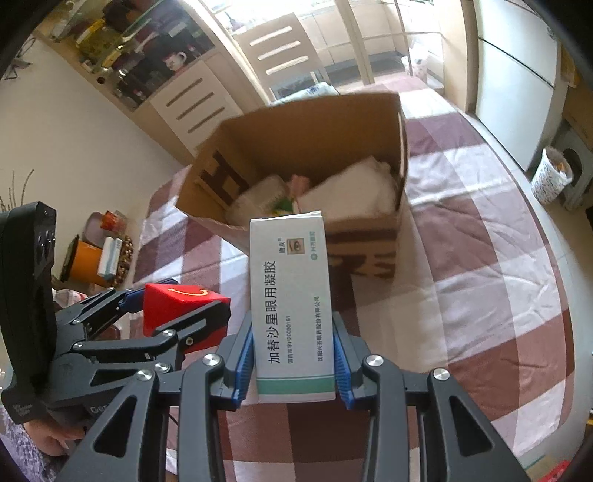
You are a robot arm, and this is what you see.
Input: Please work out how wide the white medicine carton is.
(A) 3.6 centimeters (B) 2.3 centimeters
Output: A
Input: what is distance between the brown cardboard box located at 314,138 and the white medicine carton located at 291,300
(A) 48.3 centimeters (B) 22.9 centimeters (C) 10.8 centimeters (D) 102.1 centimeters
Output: B
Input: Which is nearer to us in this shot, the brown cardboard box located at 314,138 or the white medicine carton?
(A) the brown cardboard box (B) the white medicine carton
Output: B
